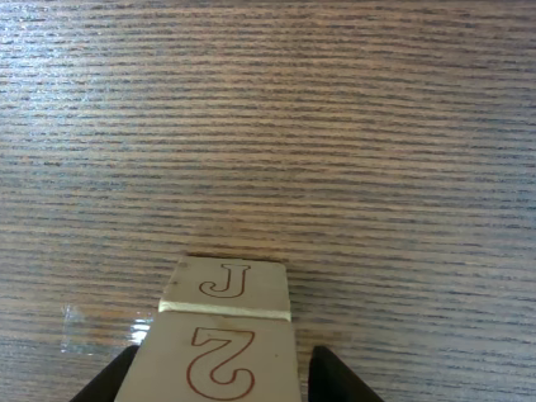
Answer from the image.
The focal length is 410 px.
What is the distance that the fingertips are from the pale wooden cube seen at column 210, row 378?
2.5 centimetres.
